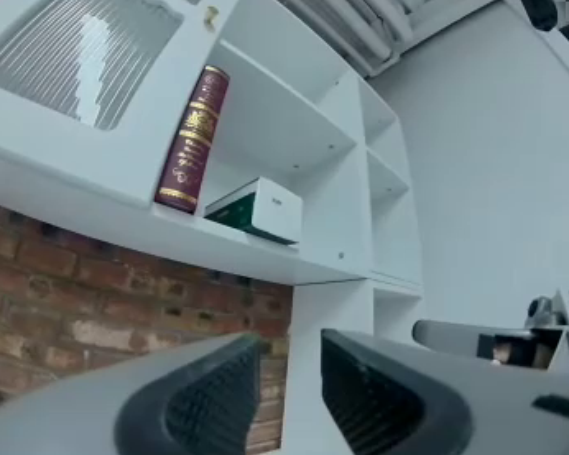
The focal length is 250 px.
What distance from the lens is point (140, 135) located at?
0.763 ft

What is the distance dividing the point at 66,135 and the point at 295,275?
0.433 m

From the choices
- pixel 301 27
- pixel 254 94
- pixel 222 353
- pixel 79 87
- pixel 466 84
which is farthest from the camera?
pixel 466 84

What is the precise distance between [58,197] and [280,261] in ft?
1.036

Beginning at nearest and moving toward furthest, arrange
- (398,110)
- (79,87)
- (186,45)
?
(79,87) → (186,45) → (398,110)

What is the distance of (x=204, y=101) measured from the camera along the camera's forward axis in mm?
297

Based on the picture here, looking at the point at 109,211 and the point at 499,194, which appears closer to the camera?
the point at 109,211

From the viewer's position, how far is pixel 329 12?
0.997 metres

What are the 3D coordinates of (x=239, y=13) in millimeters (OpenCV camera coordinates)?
(-125, -580, 537)

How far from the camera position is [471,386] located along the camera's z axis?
0.056 metres

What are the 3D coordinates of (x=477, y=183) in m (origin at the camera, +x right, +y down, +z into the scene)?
(0.802, -0.176, 0.866)

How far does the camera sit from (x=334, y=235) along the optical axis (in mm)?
558

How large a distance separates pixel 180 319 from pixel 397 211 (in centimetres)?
69.0

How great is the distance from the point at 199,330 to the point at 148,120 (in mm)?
468

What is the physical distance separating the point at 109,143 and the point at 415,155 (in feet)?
4.167

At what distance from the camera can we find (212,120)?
0.301 metres

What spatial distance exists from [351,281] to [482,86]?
1.202 m

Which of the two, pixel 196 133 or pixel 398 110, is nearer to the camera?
pixel 196 133

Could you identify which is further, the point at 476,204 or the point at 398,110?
the point at 398,110

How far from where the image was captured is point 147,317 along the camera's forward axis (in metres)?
0.472

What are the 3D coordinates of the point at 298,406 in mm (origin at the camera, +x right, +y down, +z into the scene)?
(31, 411, 504)

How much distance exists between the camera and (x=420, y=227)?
1.027m

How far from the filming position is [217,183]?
57.7 cm
